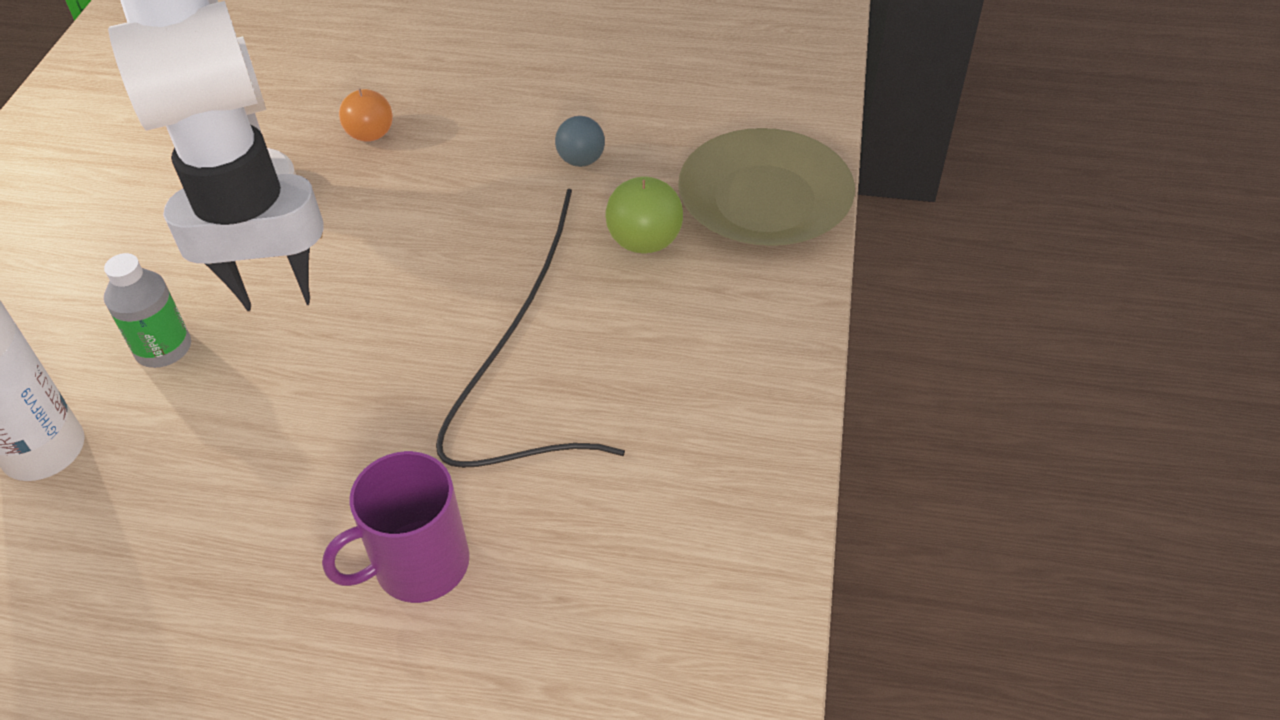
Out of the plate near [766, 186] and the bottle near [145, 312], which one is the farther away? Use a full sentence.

In terms of distance to the camera, between the plate near [766, 186] and the bottle near [145, 312] the larger belongs to the plate.

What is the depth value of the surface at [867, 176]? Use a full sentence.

The surface at [867, 176] sits 2.168 m from the camera.

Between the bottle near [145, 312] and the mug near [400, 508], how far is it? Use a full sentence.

A string stretched from the mug near [400, 508] to the bottle near [145, 312] would measure 0.323 m.

